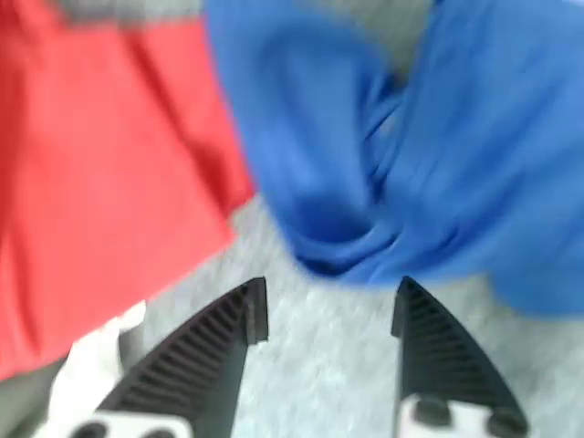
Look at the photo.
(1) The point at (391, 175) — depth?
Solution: In this image, the depth of the point at (391, 175) is roughly 19.7cm.
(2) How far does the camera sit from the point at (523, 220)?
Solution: Relative to the camera, the point at (523, 220) sits at a depth of 19.7cm.
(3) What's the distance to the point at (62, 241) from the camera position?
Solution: From the viewpoint of this photo, the point at (62, 241) is 17.4cm away.
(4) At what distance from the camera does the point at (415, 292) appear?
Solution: The point at (415, 292) sits 12.4cm from the camera.
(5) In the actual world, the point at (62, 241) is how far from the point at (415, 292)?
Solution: The actual distance between the point at (62, 241) and the point at (415, 292) is close to 14.3cm.
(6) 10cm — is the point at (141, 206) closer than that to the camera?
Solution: nope
